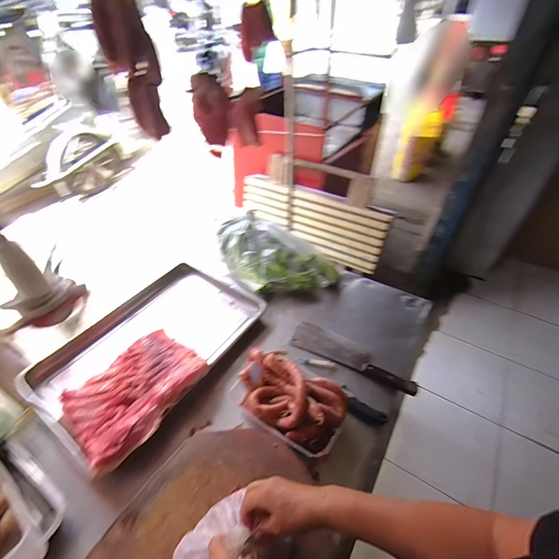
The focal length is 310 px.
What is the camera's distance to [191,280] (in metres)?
1.076

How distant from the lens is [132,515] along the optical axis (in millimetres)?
551

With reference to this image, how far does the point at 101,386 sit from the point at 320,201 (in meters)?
1.242

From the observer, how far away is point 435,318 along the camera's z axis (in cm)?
189.1

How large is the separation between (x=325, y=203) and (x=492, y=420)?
4.074 ft

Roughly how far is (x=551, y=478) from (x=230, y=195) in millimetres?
2139

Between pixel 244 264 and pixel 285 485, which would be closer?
pixel 285 485

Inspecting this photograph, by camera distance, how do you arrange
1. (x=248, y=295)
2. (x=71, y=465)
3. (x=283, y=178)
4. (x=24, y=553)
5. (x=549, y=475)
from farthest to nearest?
(x=283, y=178)
(x=549, y=475)
(x=248, y=295)
(x=71, y=465)
(x=24, y=553)

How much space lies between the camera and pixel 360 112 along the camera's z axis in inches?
71.57

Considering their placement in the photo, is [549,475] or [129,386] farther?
[549,475]

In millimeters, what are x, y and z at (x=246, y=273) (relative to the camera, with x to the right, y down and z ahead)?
(-106, -19, 1020)

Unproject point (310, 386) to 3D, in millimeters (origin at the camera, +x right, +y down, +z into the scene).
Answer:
(69, 238, 702)

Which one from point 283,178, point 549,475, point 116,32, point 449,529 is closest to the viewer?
point 449,529

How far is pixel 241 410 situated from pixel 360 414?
291mm

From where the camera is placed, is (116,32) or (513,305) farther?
(513,305)

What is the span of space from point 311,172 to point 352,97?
552 mm

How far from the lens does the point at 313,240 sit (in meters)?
1.680

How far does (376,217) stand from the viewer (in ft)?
4.825

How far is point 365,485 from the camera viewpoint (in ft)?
2.209

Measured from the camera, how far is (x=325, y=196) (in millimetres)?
1600

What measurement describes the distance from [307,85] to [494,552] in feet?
6.324

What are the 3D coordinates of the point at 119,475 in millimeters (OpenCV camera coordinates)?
(-322, 395, 632)

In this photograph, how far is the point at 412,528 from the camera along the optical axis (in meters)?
0.372
